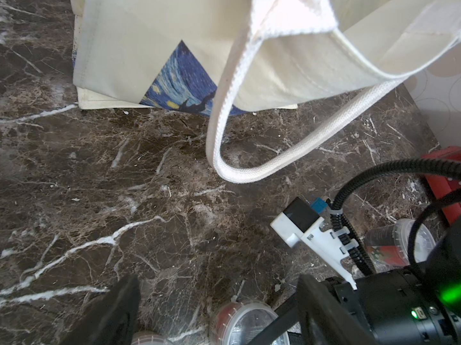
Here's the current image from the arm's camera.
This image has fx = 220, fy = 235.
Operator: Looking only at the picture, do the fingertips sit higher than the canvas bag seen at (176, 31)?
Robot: No
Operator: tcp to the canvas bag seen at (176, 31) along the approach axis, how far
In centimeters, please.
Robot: Around 10 centimeters
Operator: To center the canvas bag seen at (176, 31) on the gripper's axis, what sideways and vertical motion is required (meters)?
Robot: Left 0.03 meters, up 0.10 meters
